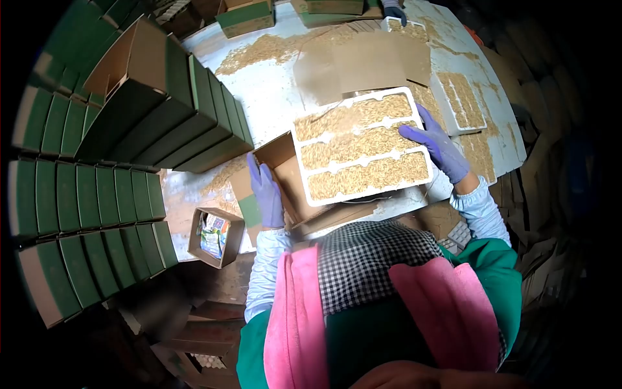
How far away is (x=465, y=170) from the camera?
0.892ft

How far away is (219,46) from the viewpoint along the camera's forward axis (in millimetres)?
746

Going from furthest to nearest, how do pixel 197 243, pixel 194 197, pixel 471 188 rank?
pixel 194 197 > pixel 197 243 > pixel 471 188

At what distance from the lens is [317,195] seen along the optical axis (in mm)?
376

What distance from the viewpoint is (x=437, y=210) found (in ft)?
4.705

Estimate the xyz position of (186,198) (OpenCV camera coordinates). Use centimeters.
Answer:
(-51.3, 4.2, 69.6)

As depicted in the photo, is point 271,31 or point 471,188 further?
point 271,31

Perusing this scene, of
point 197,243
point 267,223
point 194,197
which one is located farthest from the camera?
point 194,197

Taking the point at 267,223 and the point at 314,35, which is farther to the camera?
the point at 314,35

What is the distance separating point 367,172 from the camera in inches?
13.50

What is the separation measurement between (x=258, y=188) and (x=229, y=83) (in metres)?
0.596

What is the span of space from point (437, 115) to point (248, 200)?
75.2 cm

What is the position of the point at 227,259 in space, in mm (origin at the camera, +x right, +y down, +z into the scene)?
(-275, 229, 575)

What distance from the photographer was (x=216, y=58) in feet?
2.412

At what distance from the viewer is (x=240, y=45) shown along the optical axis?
0.736 meters

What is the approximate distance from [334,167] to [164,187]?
780mm

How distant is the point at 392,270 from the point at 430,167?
0.656 ft

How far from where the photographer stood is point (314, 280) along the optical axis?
0.271 metres

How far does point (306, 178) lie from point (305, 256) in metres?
0.144

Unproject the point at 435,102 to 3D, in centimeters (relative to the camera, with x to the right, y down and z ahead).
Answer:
(47.2, -32.6, 59.9)

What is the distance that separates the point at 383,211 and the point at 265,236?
17.02 inches

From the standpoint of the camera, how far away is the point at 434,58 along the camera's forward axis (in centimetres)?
70.1

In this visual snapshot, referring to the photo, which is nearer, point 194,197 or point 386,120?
point 386,120
